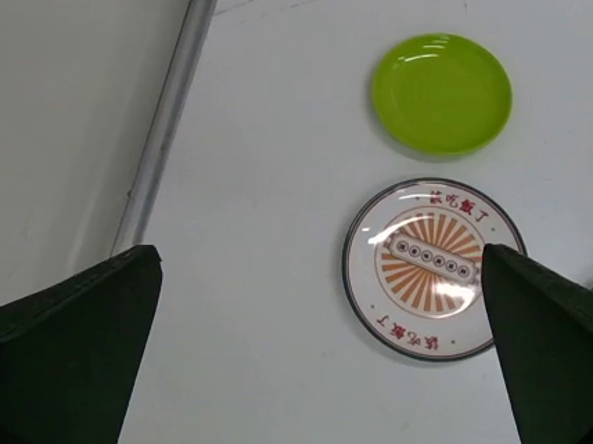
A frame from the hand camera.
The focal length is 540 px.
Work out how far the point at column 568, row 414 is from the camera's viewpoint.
0.093 m
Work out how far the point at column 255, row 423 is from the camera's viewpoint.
0.495 m
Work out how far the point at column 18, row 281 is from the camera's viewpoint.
0.452 m
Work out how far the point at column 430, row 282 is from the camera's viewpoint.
0.517 m
